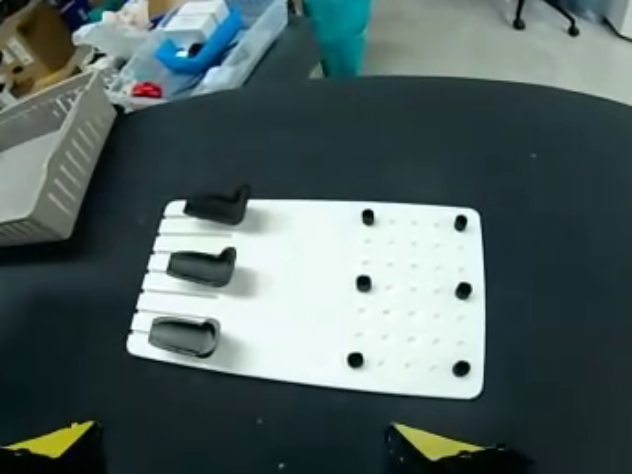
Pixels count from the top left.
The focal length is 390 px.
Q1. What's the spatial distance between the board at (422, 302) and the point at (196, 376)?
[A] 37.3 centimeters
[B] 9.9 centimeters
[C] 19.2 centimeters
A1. [C]

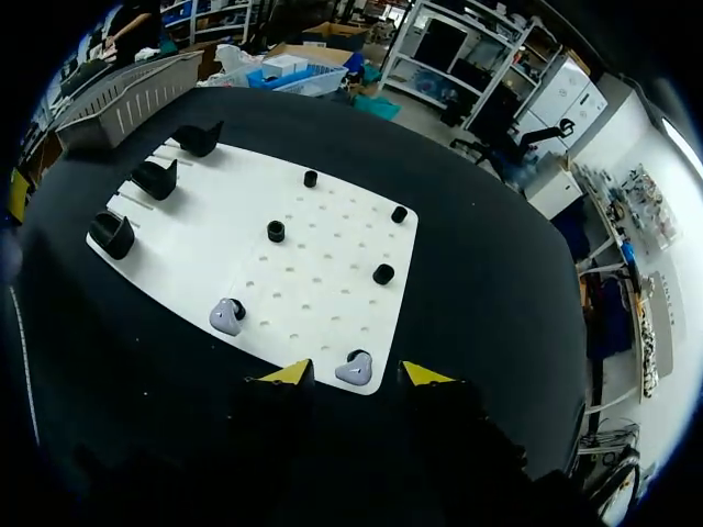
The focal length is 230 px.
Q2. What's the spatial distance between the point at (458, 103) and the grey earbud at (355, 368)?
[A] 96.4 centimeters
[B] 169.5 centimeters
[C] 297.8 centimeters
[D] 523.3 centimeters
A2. [C]

